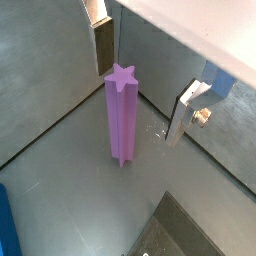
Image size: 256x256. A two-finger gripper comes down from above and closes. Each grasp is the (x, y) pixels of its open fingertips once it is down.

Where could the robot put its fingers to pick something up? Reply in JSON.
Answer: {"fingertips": [[99, 99], [143, 97]]}

